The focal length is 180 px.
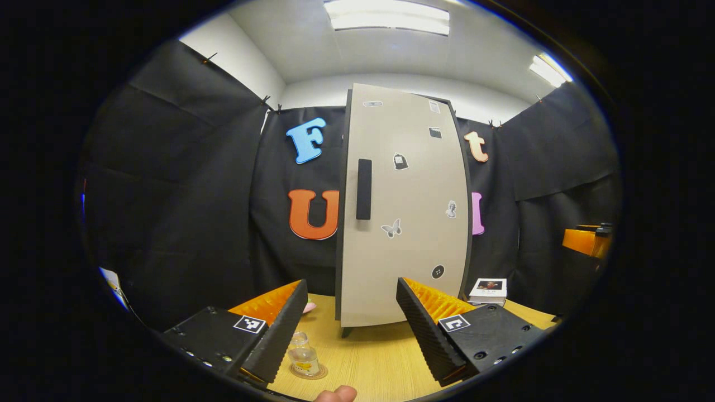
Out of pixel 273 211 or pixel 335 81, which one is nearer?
pixel 273 211

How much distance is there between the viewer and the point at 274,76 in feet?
4.518

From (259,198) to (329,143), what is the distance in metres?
0.543

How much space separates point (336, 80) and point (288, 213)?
178.2 centimetres

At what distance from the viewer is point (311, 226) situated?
87.1cm

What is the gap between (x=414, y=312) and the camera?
0.095 meters

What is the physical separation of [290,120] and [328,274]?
3.619 feet

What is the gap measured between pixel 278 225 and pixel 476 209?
1.141m

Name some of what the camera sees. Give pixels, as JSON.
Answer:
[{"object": "wooden table", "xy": [380, 357]}, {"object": "coaster", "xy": [320, 374]}]

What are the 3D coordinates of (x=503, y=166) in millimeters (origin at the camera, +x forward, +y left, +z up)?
(935, -1056, 295)

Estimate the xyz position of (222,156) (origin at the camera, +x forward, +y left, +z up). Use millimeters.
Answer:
(709, 689, 268)

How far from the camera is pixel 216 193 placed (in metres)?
0.690

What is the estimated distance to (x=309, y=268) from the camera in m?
0.834

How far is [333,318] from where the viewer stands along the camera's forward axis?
1.815 feet

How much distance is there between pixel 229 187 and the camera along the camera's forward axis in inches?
29.95

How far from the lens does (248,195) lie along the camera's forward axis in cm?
88.1

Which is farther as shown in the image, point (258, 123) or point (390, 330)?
point (258, 123)
